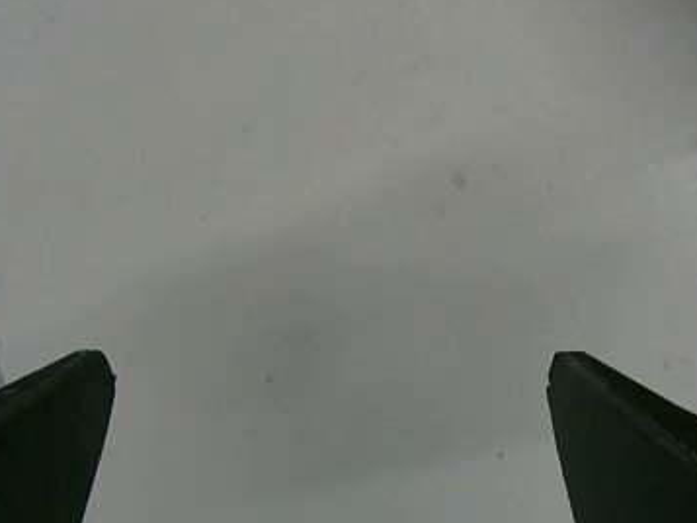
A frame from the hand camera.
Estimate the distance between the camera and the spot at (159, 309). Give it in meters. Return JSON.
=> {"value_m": 0.418}
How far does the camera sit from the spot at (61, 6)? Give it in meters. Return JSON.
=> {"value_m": 0.424}
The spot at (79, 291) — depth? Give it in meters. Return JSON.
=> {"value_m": 0.436}
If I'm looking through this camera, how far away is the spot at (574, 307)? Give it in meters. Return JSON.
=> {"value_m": 0.340}
